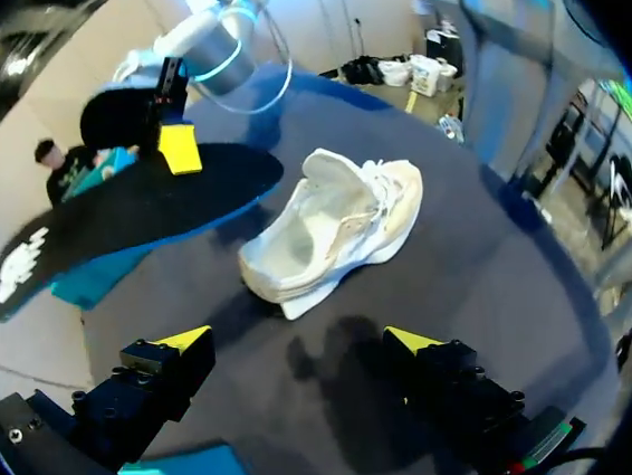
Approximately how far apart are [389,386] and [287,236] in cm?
23.0

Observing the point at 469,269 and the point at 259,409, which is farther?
the point at 469,269

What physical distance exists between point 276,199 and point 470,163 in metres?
0.385

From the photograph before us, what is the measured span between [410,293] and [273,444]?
27.9cm

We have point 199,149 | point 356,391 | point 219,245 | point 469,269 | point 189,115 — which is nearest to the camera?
point 199,149

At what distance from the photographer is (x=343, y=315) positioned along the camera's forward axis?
11.75 inches

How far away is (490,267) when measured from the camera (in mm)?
282

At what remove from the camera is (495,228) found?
0.307m

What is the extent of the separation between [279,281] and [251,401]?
185 millimetres

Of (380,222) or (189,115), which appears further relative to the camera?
(189,115)

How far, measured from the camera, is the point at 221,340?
30.7 cm

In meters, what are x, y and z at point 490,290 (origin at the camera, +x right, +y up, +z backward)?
(0.255, -0.074, -0.268)

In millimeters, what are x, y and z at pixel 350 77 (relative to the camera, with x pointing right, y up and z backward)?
(373, 1616, -1984)

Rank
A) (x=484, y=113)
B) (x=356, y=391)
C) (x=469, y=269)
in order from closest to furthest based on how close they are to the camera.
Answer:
(x=356, y=391)
(x=469, y=269)
(x=484, y=113)

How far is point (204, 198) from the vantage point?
4.86 inches

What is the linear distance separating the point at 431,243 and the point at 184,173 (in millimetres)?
322

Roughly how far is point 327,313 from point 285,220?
13.4 cm

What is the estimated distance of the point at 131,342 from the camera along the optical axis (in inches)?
12.78

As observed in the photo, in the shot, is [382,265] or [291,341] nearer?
[291,341]

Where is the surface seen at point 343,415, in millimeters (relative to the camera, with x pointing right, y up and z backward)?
(39, -221, -233)

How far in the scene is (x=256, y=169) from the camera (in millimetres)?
165

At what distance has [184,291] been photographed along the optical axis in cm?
36.0

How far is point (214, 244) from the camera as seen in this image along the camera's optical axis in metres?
0.395
